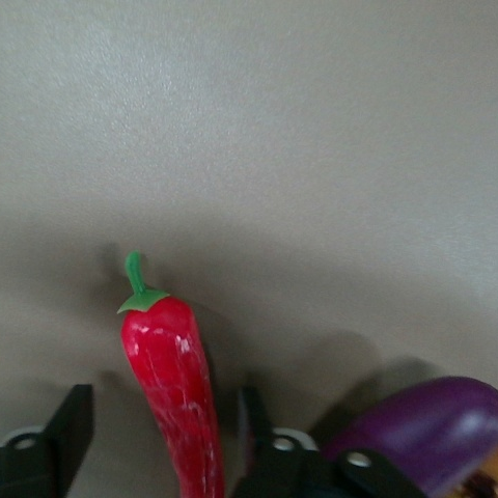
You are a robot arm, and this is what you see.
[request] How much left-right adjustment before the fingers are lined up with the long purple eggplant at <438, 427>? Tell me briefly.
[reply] From here, 10.0 centimetres right.
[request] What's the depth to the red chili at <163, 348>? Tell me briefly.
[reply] It's 15.3 centimetres away.
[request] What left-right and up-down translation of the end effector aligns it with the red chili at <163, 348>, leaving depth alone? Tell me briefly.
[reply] The offset is 0.0 centimetres left and 2.7 centimetres up.
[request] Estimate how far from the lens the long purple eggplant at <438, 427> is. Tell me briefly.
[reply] 14.4 centimetres, roughly.
